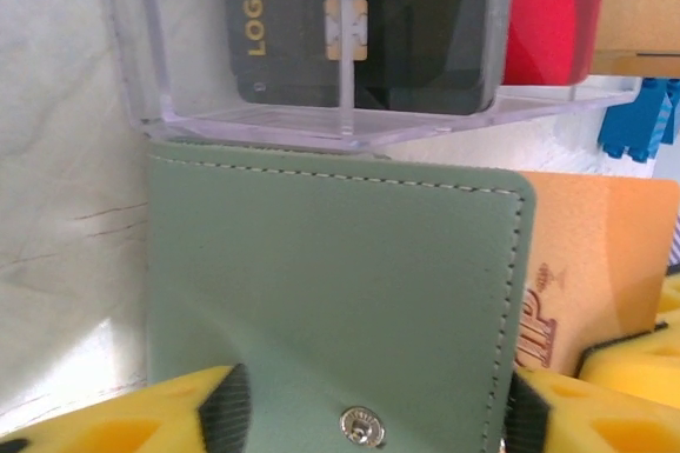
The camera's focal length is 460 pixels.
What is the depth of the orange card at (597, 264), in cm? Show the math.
Real size ≈ 3.4 cm
Edges: (593, 343), (602, 177)
Apparent size = √((602 − 593)² + (343 − 177)²) = 166 px
Distance = focal length × real size ÷ apparent size = 460 × 3.4 ÷ 166 = 9.4 cm
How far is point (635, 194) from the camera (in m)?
0.09
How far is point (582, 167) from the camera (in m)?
0.31
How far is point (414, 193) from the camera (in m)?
0.07
